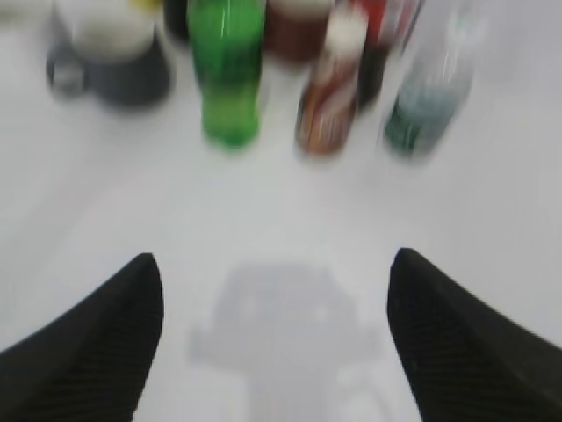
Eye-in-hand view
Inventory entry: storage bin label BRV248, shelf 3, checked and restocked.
Operator: i need the depth for the surface at (33, 294)
Tell me briefly.
Robot: Approximately 14.2 inches.
Operator: Looking at this photo, what's the depth of the surface at (309, 309)? Tell me briefly.
Robot: Around 14.4 inches.
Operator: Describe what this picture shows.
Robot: A blurry view past two dark gripper fingers shows a pale surface with several bottles, a dark mug-like object and other items along its far side.
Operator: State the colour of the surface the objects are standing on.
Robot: The surface is white or very pale grey.
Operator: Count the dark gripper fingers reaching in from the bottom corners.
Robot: There are two dark gripper fingers.
Operator: If you measured from the camera, would the spot at (226, 66) or the surface at (53, 114) be closer? Tell me briefly.
Robot: Should be the spot at (226, 66).
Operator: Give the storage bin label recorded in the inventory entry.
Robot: The storage bin label is BRV248.
Operator: Looking at this photo, is the surface at (9, 275) or the surface at (493, 176) farther from where the picture was taken? Answer in a sentence.
Robot: The surface at (493, 176) is the farther one.
